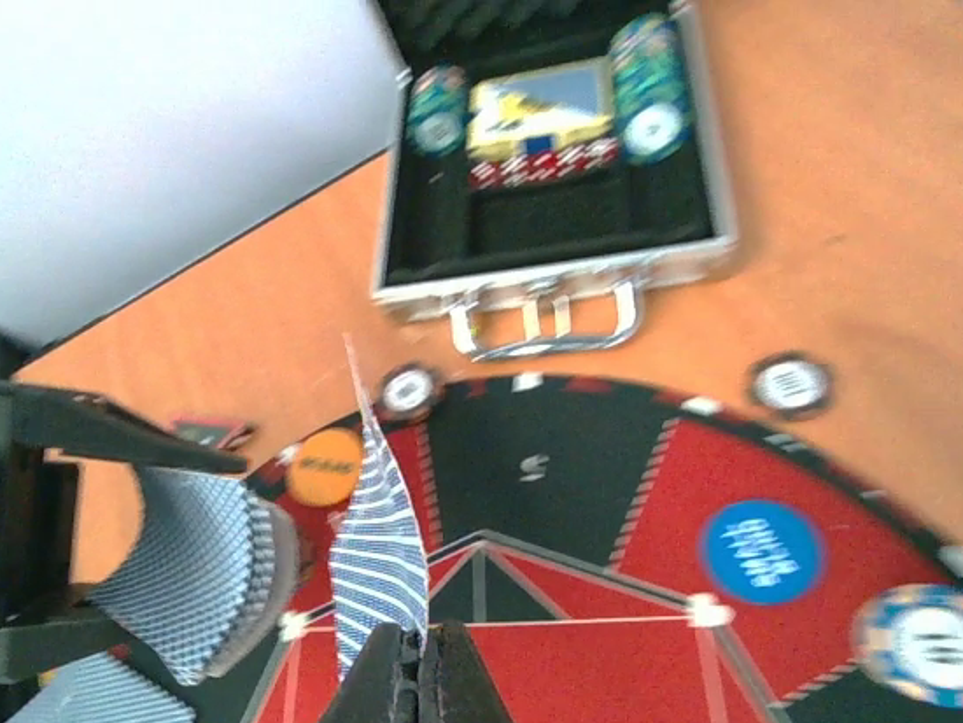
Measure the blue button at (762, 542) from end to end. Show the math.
Real size ≈ 4.8 cm
Opposite edges: (762, 501), (762, 604)
Apparent size = 604 - 501 = 103 px
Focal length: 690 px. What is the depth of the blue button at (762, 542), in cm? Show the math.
Distance from the camera = focal length × real size / apparent size = 690 × 4.8 / 103 = 32.2 cm
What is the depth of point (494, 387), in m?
0.400
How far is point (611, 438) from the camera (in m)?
0.363
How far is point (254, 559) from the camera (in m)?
0.205
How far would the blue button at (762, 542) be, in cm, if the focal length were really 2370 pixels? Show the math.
Distance from the camera = focal length × real size / apparent size = 2370 × 4.8 / 103 = 110.4 cm
